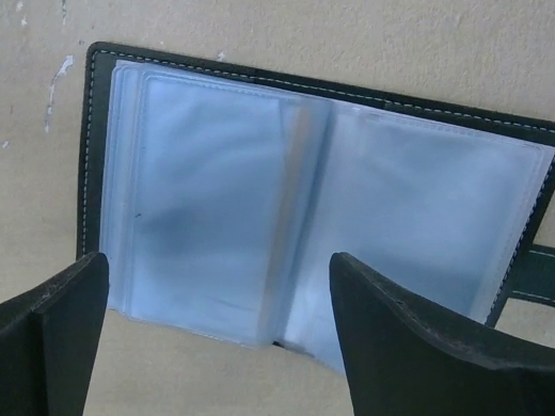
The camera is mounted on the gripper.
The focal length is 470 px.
Prompt: Tell me which of the point at [336, 258] and the point at [305, 291] sits nearer to the lens.
Response: point at [336, 258]

Prompt: How far apart, point to point, are the point at [336, 258] and the point at [215, 267] in metres? Number only.
Response: 0.05

Prompt: How far off is the point at [291, 203] from whoever took this picture in metres? Number only.
Response: 0.16

